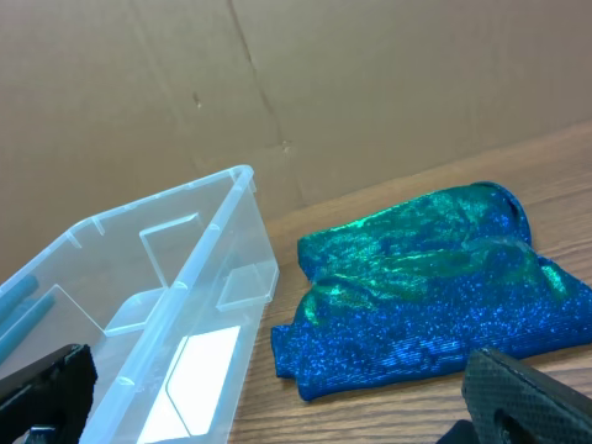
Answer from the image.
[request] What's the depth of the container at pixel (x=172, y=247) in this frame? I need it in inches.
[reply] approx. 21.4 inches
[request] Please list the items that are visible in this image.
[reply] Clear plastic container, shiny blue-green fabric, wooden surface, black gripper fingers
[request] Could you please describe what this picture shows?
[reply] A shimmering blue and green cloth lies on a wood-grain surface beside a clear plastic bin, with a plain brown backdrop behind them and dark gripper fingers at the lower edge.
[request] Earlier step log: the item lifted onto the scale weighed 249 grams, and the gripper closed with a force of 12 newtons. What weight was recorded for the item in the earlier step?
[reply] The recorded weight was 249 grams.
